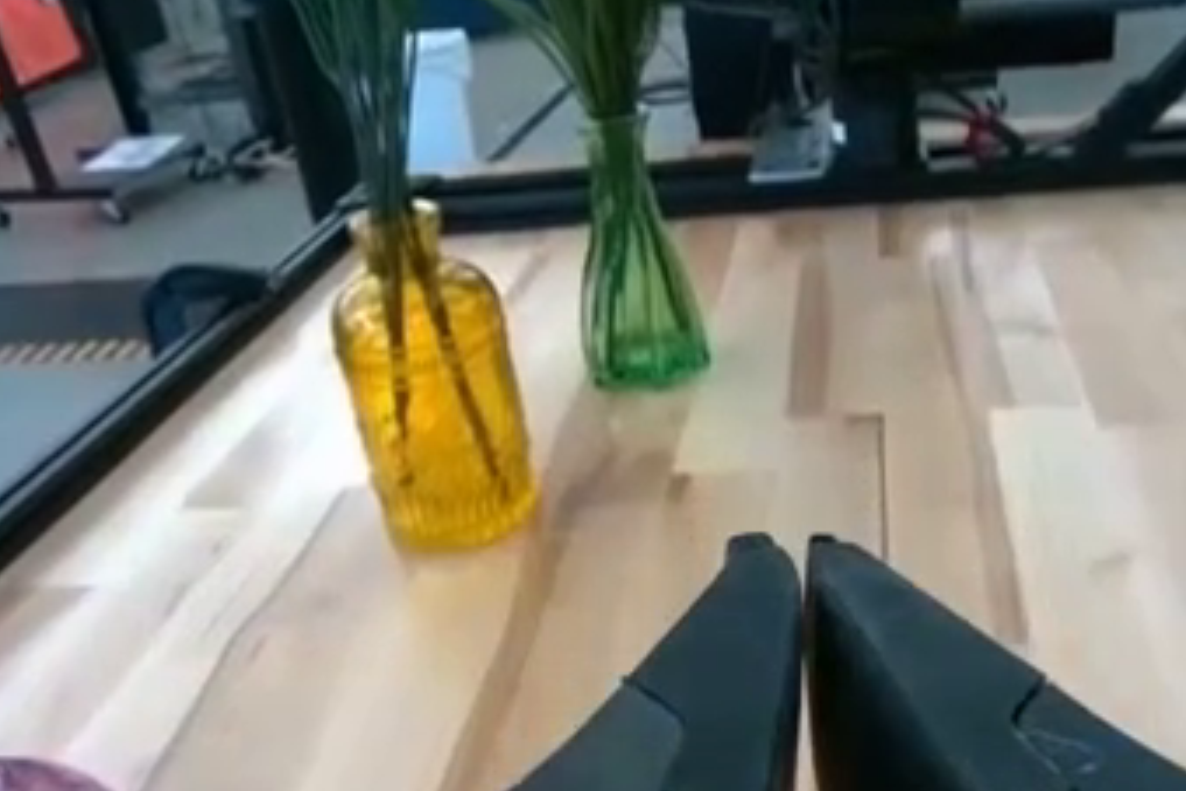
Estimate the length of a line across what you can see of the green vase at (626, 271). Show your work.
True size ≈ 12.7 cm
Endpoints: (589, 122), (655, 387)
Apparent size = √((655 - 589)² + (387 - 122)²) = 273 px
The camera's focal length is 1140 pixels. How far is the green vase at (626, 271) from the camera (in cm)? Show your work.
Depth = focal length · true size / apparent size = 1140 · 12.7 / 273 = 53.0 cm
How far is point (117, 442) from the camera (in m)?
0.544
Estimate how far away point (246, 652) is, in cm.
39.8
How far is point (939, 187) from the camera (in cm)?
73.5
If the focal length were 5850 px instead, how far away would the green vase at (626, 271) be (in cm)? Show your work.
Depth = focal length · true size / apparent size = 5850 · 12.7 / 273 = 272.1 cm
